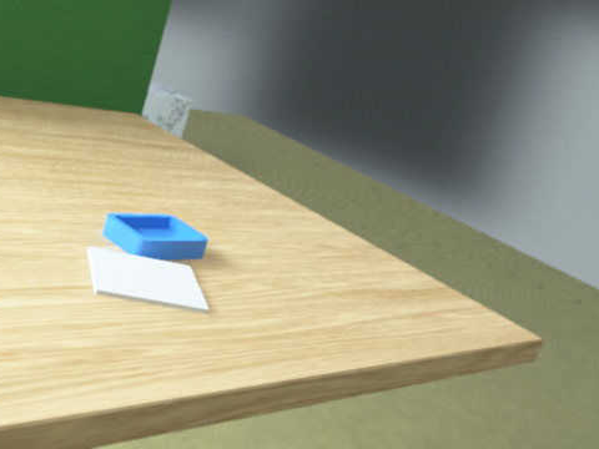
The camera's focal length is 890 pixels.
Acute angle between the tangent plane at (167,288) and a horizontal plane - 0 deg
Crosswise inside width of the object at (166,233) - 6cm
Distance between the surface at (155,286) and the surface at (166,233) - 15cm
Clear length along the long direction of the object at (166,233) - 8cm
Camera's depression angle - 15 deg
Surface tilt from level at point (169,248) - 90 deg
